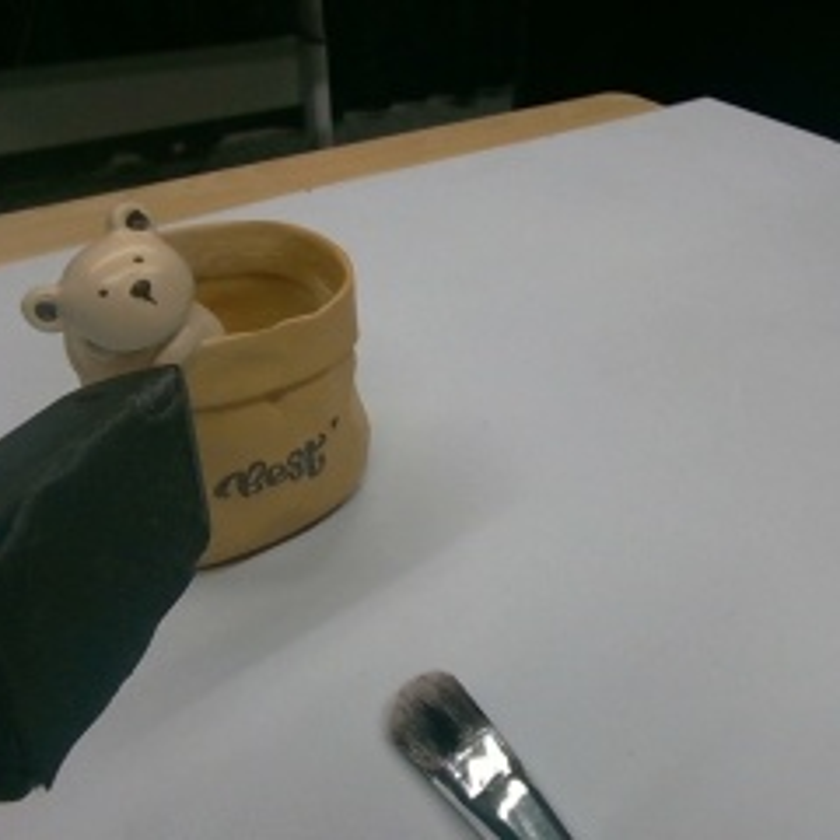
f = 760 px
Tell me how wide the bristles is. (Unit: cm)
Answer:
2.0 centimeters
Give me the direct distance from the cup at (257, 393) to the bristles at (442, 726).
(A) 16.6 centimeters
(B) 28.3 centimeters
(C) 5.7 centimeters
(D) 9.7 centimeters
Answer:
(D)
